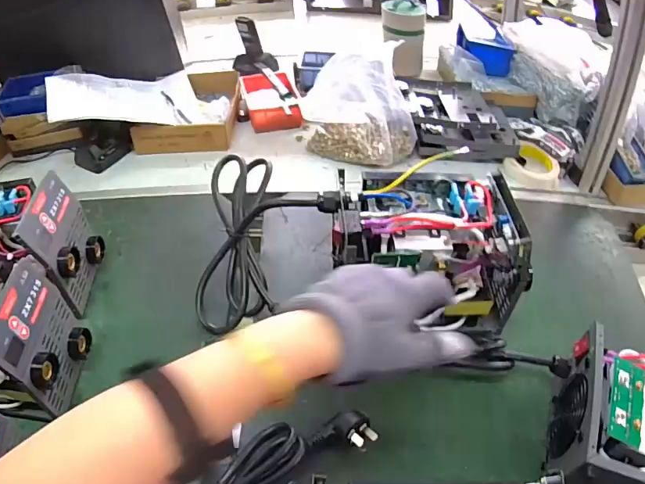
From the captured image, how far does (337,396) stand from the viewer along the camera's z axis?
0.486 m

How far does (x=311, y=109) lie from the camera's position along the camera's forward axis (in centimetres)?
71.3

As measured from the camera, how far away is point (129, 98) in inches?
32.50

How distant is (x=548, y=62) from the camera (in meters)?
0.850

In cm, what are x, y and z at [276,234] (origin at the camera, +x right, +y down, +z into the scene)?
(-6.4, -1.0, 66.9)

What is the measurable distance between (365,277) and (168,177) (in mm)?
544

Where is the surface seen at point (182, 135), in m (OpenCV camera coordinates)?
(-0.236, -0.191, 0.805)

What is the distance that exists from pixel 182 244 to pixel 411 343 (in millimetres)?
446

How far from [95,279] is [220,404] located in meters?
0.451

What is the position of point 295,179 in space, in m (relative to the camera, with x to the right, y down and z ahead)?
(-0.040, -0.097, 0.749)

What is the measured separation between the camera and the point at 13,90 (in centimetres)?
78.6

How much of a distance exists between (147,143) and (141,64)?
20.2 cm

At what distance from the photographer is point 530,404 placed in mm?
498

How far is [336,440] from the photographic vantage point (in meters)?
0.453

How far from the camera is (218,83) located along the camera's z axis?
0.988m

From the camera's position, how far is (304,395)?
51.3 cm
